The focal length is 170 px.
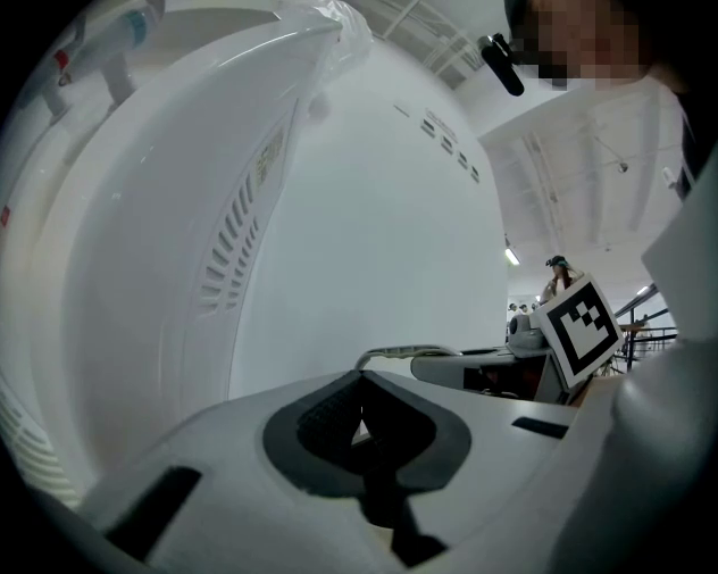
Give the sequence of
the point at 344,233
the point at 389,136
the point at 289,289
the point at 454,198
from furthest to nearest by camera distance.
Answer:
the point at 454,198 → the point at 389,136 → the point at 344,233 → the point at 289,289

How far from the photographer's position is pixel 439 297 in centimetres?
50.1

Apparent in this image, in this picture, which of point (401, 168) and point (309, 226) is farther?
point (401, 168)

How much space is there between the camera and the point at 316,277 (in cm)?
32.9

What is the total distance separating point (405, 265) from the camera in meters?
0.44

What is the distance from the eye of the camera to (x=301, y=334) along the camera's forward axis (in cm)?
30.8

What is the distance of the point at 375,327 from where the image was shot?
1.264 ft

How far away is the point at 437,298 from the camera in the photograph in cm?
50.0

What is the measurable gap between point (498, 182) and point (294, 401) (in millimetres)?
4154

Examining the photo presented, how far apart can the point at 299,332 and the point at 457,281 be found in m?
0.54

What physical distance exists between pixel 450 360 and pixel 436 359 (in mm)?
16

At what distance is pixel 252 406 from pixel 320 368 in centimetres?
28.4

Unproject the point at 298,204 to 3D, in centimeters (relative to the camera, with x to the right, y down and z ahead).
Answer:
(-12.4, -17.0, 31.9)

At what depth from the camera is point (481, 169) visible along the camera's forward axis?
2.837 feet

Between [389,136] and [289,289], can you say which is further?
[389,136]

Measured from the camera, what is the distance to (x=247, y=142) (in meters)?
0.09

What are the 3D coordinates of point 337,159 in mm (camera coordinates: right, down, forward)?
(-53, -319, 369)

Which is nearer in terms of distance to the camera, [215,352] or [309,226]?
[215,352]

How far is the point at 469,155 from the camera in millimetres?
804

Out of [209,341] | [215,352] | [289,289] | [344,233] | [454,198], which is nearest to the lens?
[209,341]

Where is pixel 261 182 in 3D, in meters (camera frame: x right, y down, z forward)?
(-0.111, -0.120, 0.163)

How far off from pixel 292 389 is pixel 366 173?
48.7cm

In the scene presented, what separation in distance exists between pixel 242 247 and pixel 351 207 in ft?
0.89
